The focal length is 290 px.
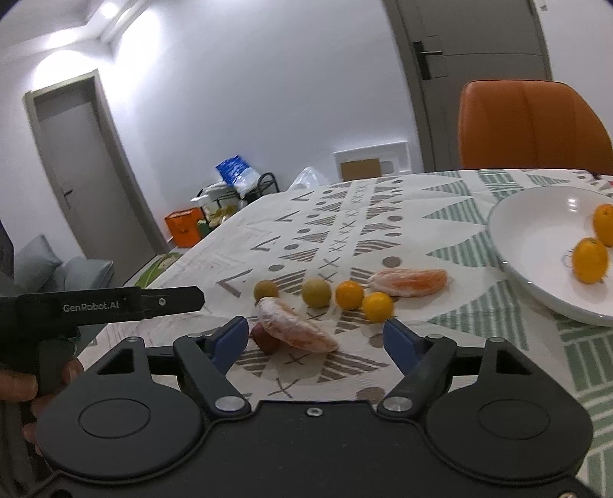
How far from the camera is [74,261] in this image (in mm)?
1477

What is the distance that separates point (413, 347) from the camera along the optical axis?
9.5 centimetres

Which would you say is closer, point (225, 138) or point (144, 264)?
point (225, 138)

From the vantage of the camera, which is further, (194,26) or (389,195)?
(194,26)

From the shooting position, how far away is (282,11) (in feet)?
4.149

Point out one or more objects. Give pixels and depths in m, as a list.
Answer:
- peeled citrus segment (297, 326): 0.194 m
- white bowl (536, 238): 0.222 m
- patterned tablecloth (441, 230): 0.293 m

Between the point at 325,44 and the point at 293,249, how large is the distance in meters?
1.557

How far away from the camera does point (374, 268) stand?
275mm

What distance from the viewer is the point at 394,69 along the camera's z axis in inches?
51.40

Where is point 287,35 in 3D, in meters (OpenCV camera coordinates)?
(-0.168, -1.312, 1.360)

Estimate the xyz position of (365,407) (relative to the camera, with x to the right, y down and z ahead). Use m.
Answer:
(0.011, 0.034, 0.056)

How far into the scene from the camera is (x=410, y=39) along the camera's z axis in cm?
116.3

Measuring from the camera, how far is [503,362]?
0.238 ft

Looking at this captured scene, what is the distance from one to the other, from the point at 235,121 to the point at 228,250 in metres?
1.720

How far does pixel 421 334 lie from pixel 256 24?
1.950 metres

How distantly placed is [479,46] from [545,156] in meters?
1.026

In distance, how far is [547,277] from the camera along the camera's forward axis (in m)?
0.184
